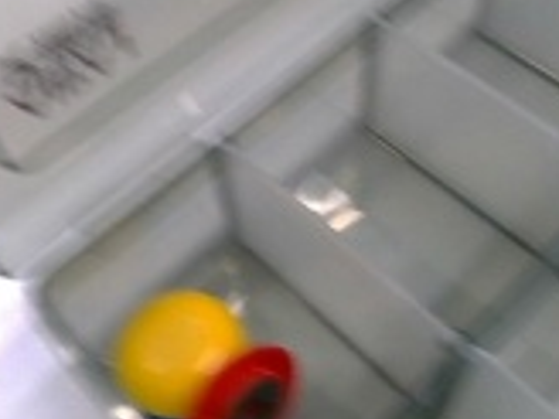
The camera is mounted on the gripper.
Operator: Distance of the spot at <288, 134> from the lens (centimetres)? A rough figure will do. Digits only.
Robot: 21
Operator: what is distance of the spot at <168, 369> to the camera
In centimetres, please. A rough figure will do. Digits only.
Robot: 15
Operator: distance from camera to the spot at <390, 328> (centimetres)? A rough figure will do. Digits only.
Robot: 15
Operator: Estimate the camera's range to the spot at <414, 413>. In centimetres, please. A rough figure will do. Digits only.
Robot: 16
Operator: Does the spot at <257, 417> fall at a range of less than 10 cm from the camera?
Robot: No.
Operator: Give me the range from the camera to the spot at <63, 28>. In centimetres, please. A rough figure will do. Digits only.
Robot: 13
